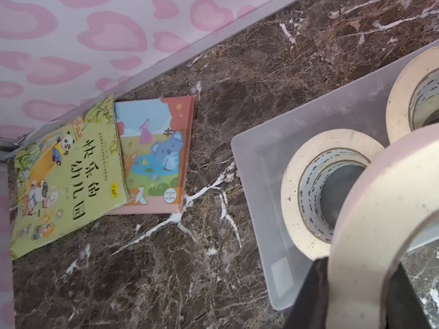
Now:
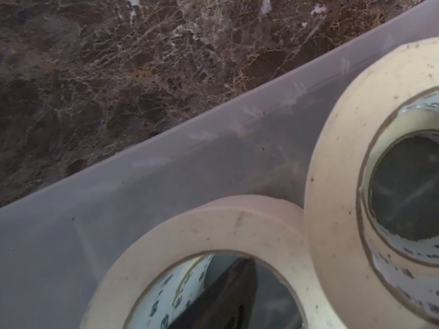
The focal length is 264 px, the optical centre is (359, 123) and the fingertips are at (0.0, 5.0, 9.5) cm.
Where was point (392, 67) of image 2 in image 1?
[425, 58]
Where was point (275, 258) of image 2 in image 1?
[368, 153]
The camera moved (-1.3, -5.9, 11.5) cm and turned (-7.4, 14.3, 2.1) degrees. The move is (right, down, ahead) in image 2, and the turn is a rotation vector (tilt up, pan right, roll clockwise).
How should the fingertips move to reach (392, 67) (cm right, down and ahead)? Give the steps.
Match in image 1: (425, 58)
Lens distortion: small, but non-square pixels can throw off triangulation
Estimated depth ≈ 9.6 cm
Right of the camera = (x - centre x) × depth / focal length = (392 - 359) × 9.6 / 264 = 1.2 cm
Down from the camera = (y - centre y) × depth / focal length = (67 - 123) × 9.6 / 264 = -2.0 cm
Offset = (right, down, depth) - fingertips = (1.2, -2.0, 9.6) - (0.0, 5.0, 9.5) = (1.2, -7.0, 0.1) cm
If I closed now, would that point be between the fingertips? no
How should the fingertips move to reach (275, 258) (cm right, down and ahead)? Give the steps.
Match in image 1: (368, 153)
Lens distortion: small
Corrected for the turn = (368, 153) rotated by (7.4, -14.3, -2.1) degrees = (302, 120)
Disparity in y = 120 - 258 = -138 px
Pixels from centre = 120 - 123 = -3 px
Depth = (focal length × move down - pixels from centre × move ahead) / disparity = (264 × (-5.9) - (-3) × 11.5) / (-138) = (-1557.6 - (-34.5)) / (-138) = -1523.1 / (-138) = 11.0 cm
Right of the camera ≈ -3.5 cm
Down from the camera ≈ 5.3 cm
Offset = (right, down, depth) - fingertips = (-3.5, 5.3, 11.0) - (0.0, 5.0, 9.5) = (-3.5, 0.3, 1.5) cm
If I closed now, would that point be between the fingertips? maybe
